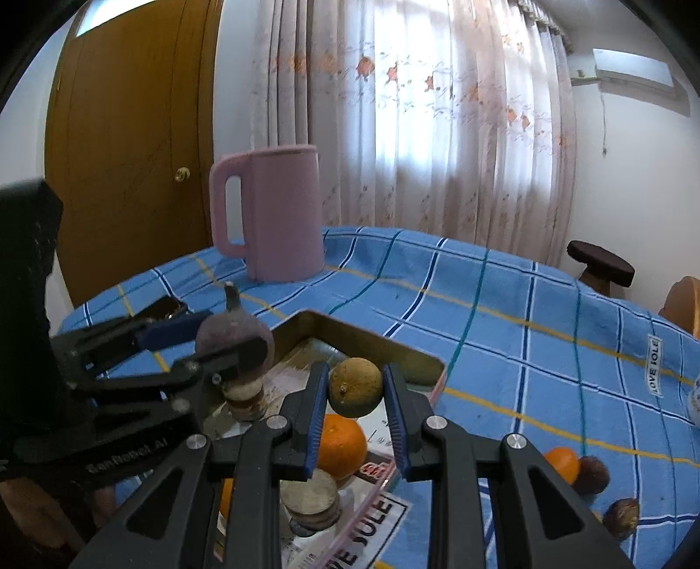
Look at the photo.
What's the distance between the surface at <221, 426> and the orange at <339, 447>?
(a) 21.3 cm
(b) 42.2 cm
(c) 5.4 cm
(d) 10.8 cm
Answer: (d)
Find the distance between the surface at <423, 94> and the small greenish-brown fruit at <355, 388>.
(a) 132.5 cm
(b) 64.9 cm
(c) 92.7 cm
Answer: (a)
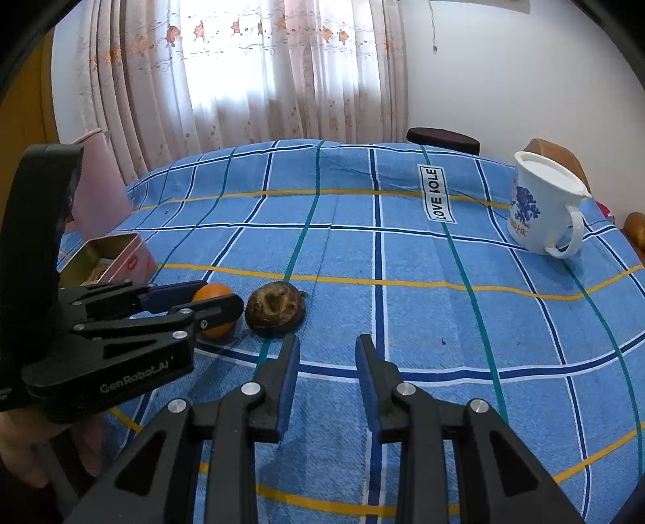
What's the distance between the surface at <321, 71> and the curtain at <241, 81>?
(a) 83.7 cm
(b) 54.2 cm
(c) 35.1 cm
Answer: (b)
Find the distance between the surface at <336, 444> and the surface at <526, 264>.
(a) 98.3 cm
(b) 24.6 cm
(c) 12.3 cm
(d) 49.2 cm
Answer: (b)
